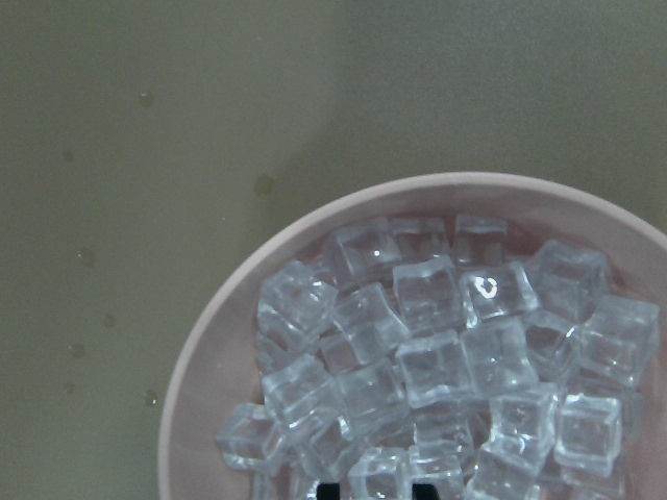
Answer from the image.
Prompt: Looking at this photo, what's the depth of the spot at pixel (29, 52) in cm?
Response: The camera is 23.3 cm from the spot at pixel (29, 52).

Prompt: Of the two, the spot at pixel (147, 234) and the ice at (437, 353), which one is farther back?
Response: The spot at pixel (147, 234) is more distant.

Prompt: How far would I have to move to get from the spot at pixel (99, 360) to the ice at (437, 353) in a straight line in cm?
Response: 17.4 cm

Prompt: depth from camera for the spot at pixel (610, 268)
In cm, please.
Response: 18.6 cm from the camera.

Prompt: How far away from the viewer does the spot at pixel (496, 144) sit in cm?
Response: That's 22.8 cm.

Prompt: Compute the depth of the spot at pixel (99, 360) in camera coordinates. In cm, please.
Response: 25.0 cm or so.

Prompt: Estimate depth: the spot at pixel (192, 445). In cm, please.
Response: 18.5 cm from the camera.

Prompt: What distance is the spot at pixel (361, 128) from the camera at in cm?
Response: 23.0 cm from the camera.

